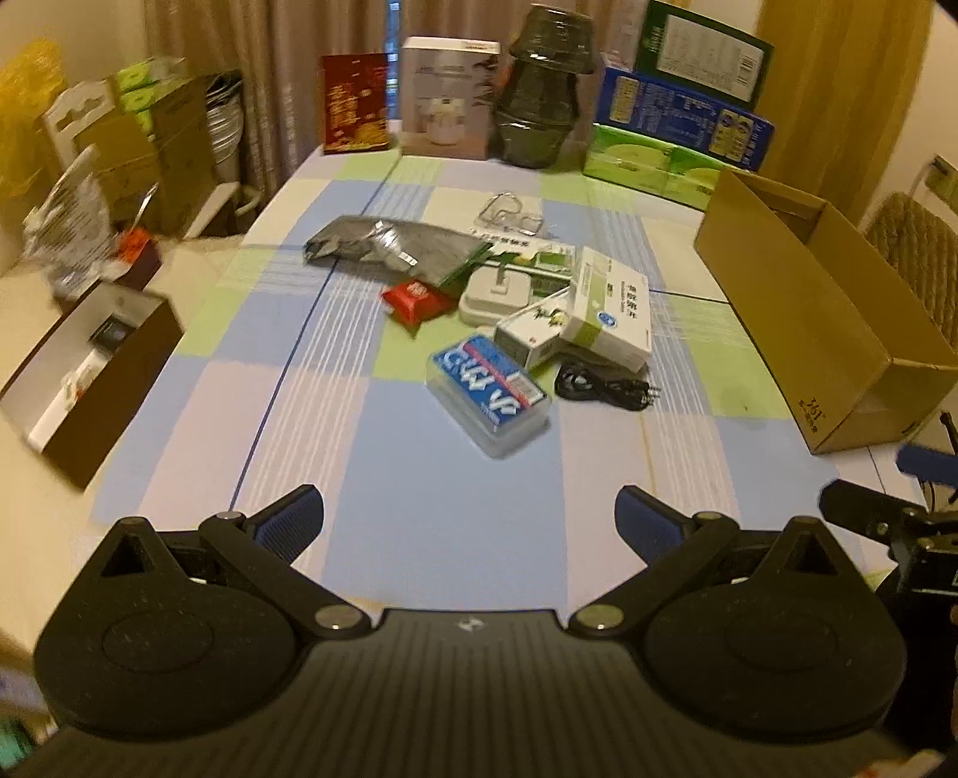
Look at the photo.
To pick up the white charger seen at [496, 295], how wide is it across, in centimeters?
About 5.6 cm

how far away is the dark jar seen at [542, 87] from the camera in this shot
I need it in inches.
About 20.9 in

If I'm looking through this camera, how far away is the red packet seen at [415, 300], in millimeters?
About 380 mm

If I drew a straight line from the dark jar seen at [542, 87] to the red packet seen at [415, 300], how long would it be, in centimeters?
About 40.7 cm

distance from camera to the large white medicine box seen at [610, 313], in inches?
About 13.6 in

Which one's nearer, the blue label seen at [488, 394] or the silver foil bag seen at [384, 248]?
The blue label

